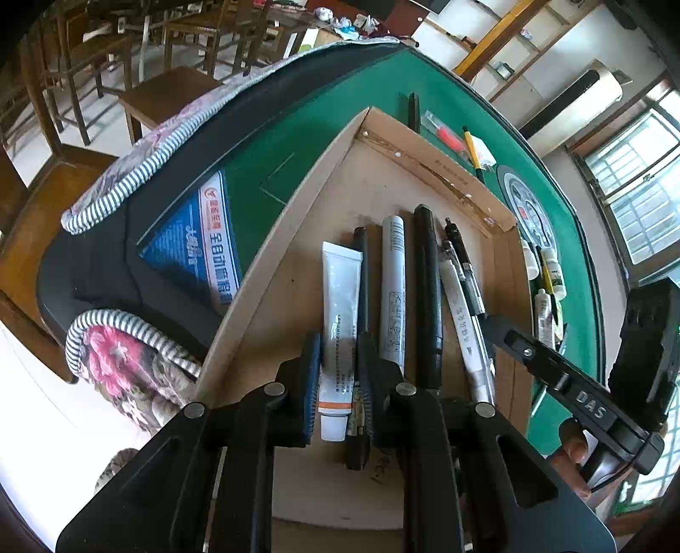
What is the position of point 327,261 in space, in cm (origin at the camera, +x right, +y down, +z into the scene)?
(-0.5, -0.9, 13.9)

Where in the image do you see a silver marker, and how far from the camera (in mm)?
(393, 289), 148 mm

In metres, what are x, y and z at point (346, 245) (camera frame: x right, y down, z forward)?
(0.006, -0.021, 0.166)

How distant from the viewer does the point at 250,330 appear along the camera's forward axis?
0.403 feet

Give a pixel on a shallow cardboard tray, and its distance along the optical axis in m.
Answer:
[383,179], 0.209 m

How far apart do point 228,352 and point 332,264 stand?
6.9cm

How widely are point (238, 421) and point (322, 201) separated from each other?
145 mm

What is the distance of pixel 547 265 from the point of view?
0.290 metres

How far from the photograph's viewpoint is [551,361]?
0.125m

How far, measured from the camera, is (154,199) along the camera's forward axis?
12.3 cm

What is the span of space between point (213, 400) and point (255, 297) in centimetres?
5.2

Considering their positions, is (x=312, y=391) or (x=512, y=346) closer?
(x=312, y=391)

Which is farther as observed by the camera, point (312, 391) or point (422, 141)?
point (422, 141)

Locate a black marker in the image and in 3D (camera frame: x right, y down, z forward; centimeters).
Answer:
(427, 289), at (5.9, 0.7, 16.4)

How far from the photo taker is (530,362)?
138 millimetres

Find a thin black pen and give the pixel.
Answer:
(362, 272)

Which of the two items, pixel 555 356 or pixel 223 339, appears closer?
pixel 223 339

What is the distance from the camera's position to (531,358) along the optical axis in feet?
0.452

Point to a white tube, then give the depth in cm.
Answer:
(340, 289), 13.4 cm

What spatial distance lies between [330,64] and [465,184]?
0.242 metres

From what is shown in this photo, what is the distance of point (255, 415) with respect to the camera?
0.212 ft

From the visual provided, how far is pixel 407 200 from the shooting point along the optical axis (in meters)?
0.211
